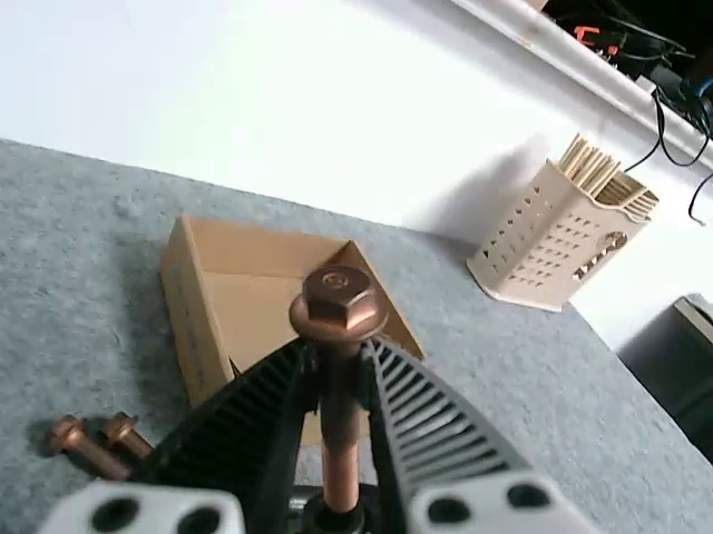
the surface at x=224, y=510 depth value:
7 cm
the surface at x=411, y=258 depth value:
57 cm
the surface at x=234, y=416 depth value:
10 cm
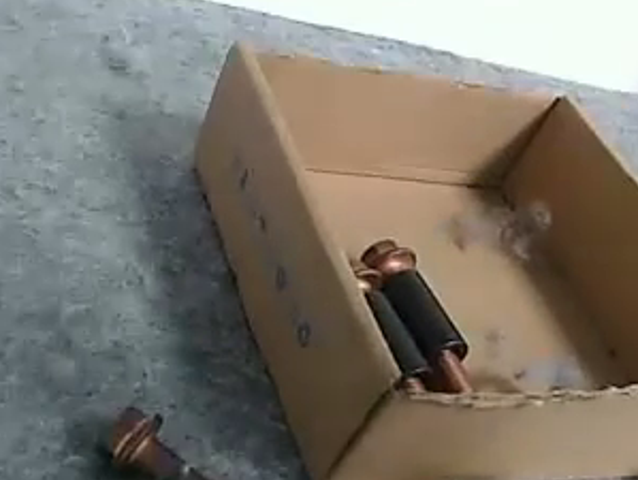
the surface at x=340, y=141 depth value:
39 cm
the surface at x=103, y=176 depth value:
34 cm
the surface at x=58, y=461 depth value:
24 cm
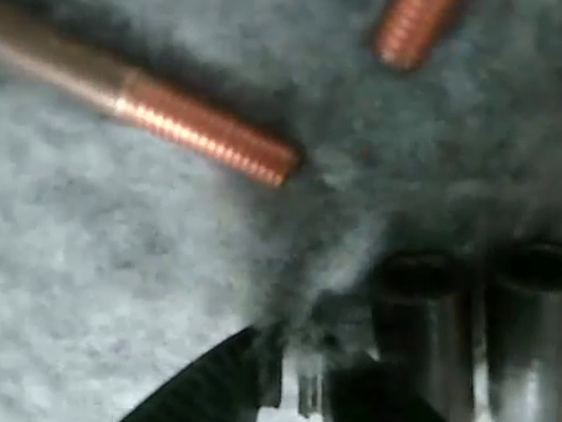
the surface at x=361, y=416 depth value:
9 cm
the surface at x=244, y=69 depth value:
9 cm
the surface at x=178, y=360 depth value:
11 cm
